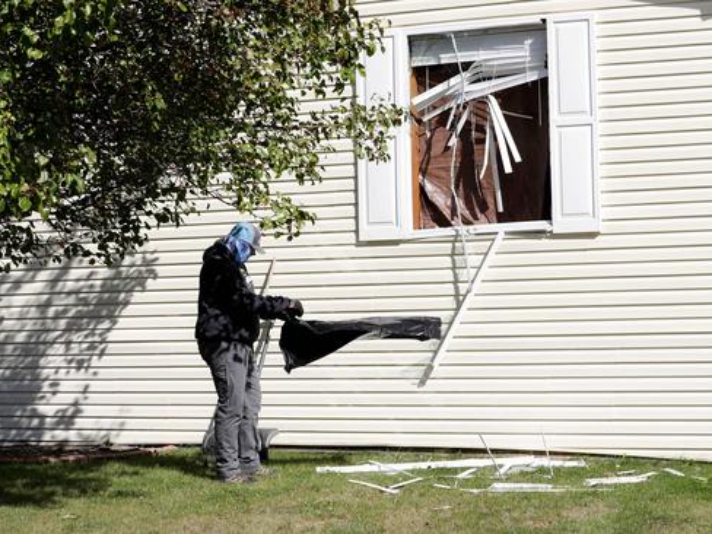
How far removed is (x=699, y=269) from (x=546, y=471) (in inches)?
82.2

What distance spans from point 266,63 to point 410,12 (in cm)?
516

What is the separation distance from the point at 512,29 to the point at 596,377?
9.46 ft

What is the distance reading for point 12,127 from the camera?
12358 millimetres

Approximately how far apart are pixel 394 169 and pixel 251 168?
4.69 metres

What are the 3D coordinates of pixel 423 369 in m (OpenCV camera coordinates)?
(0.54, 0.82, 19.62)

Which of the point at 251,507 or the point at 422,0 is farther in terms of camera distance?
the point at 422,0

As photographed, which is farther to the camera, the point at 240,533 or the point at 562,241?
the point at 562,241

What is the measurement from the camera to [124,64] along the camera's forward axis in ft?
46.1

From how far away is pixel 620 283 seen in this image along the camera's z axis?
1870 cm

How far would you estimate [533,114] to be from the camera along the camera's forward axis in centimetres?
1968

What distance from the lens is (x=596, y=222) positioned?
61.3 feet

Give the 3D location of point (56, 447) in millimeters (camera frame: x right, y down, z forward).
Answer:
(-2611, 1569, 21522)

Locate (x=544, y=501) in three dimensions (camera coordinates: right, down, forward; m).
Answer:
(1.16, 1.44, 15.16)

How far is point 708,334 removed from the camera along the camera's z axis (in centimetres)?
1826

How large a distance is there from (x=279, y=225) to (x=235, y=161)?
20.9 inches

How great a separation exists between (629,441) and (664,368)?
2.05 feet

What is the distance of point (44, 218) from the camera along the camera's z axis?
13.0 metres

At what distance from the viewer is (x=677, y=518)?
46.8 ft

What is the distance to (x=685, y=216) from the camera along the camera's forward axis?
18.4 metres

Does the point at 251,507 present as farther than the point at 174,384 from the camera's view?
No
